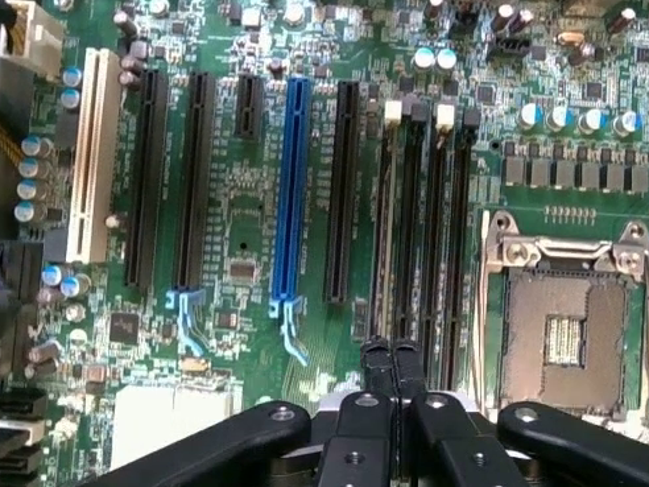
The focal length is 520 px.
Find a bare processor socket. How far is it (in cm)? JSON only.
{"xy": [570, 335], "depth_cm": 21.3}
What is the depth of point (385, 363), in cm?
14.3
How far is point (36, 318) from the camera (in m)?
0.214
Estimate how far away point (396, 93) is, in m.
0.220
